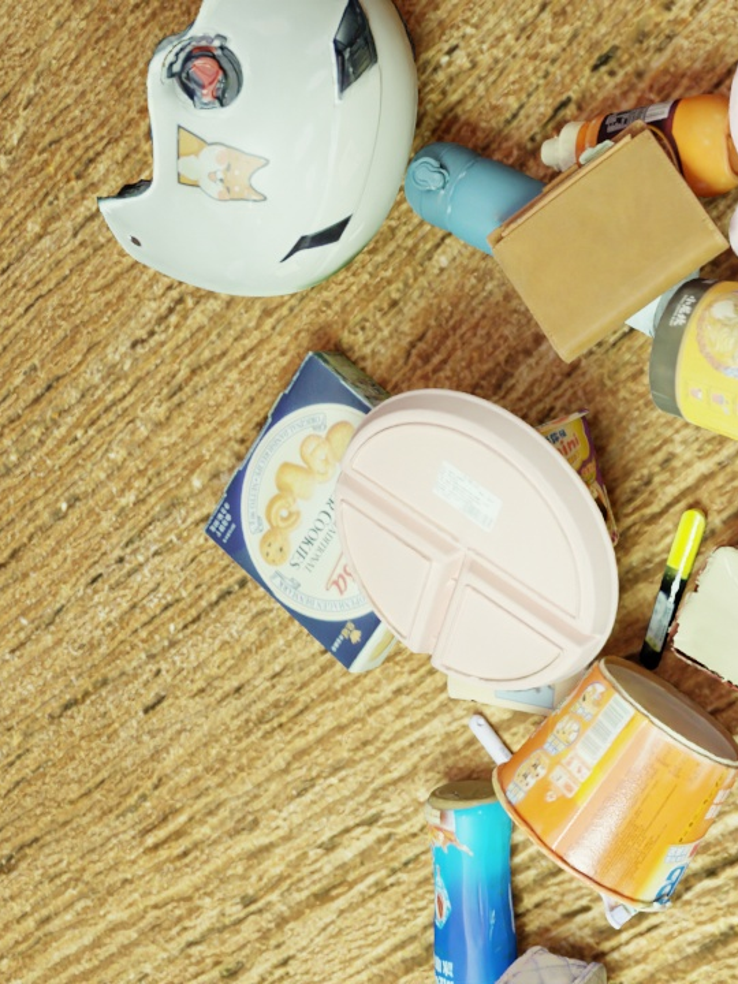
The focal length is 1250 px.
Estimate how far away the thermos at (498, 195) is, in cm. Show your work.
Edge pixels: (413, 157), (677, 290)
True span parallel to the image plane ≈ 20.8 cm
Span in pixels = √((677 - 413)² + (290 - 157)²) = 296 px
Depth = focal length × true span / span in pixels = 1250 × 20.8 / 296 = 87.8 cm
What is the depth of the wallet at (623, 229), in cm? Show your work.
Edge pixels: (521, 300), (684, 180)
True span parallel to the image plane ≈ 13.2 cm
Span in pixels = √((684 - 521)² + (300 - 180)²) = 202 px
Depth = focal length × true span / span in pixels = 1250 × 13.2 / 202 = 81.7 cm
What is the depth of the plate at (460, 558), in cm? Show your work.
Edge pixels: (479, 397), (479, 684)
True span parallel to the image plane ≈ 19.6 cm
Span in pixels = 684 - 397 = 287 px
Depth = focal length × true span / span in pixels = 1250 × 19.6 / 287 = 85.4 cm
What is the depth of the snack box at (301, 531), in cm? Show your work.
Edge pixels: (337, 353), (350, 671)
True span parallel to the image plane ≈ 24.9 cm
Span in pixels = √((350 - 337)² + (671 - 353)²) = 318 px
Depth = focal length × true span / span in pixels = 1250 × 24.9 / 318 = 97.9 cm
